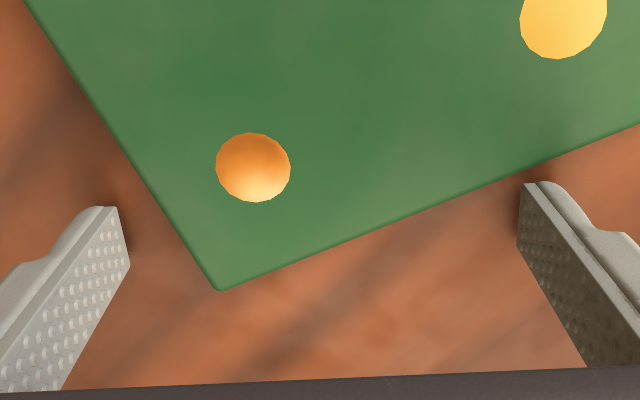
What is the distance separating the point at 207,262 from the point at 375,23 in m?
0.08

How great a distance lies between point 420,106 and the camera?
0.14 meters

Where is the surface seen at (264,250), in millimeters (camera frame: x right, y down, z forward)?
(-16, 14, 164)

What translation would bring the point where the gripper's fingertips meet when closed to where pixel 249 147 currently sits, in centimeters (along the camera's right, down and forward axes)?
(-1.8, -2.1, -1.3)

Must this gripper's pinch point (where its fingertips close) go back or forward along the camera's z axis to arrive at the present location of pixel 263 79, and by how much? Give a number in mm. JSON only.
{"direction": "back", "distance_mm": 21}

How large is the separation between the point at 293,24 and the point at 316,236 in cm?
5.8

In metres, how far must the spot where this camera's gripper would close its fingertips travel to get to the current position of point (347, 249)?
0.01

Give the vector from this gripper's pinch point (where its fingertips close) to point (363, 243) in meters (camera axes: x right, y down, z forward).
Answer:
(0.013, 0.006, 0.006)

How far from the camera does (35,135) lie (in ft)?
0.52

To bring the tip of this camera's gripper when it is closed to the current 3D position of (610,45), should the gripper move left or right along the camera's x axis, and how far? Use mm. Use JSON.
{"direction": "right", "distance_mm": 69}

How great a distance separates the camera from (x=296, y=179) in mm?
155

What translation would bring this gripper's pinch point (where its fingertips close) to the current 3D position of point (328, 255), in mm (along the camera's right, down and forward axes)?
(3, 9, 8)

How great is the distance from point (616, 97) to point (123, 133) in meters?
0.12

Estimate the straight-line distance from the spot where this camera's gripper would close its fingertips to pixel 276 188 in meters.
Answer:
0.02

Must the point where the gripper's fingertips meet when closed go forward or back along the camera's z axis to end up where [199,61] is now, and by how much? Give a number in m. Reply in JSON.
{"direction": "back", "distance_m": 0.022}

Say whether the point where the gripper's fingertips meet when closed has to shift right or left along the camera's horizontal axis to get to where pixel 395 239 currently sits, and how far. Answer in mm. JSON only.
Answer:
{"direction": "right", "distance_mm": 22}

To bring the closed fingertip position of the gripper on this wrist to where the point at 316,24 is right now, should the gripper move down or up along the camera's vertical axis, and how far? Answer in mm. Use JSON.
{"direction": "up", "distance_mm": 49}

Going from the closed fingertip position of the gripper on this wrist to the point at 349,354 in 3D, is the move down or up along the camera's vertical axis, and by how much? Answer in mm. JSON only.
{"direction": "down", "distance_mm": 43}

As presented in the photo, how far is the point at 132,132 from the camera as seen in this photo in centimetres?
15.0

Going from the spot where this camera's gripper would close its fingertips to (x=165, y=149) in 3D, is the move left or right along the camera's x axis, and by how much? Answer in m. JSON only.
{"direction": "left", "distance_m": 0.040}
